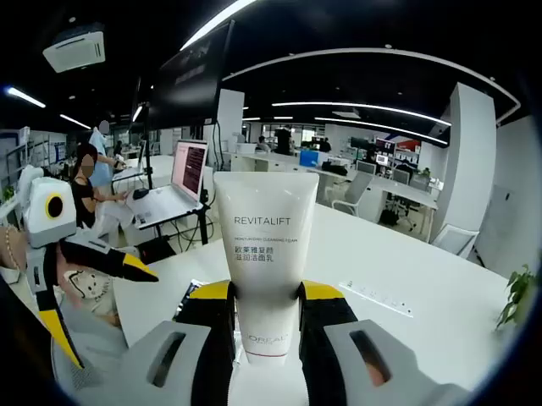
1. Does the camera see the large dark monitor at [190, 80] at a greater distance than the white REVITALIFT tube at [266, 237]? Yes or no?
Yes.
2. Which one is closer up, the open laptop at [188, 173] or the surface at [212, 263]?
surface at [212, 263]
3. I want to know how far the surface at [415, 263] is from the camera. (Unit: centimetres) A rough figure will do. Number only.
55
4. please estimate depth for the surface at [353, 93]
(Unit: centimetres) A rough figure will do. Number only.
338
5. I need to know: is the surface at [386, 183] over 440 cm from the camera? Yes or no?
No.
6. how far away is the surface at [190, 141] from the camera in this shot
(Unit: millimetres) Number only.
683
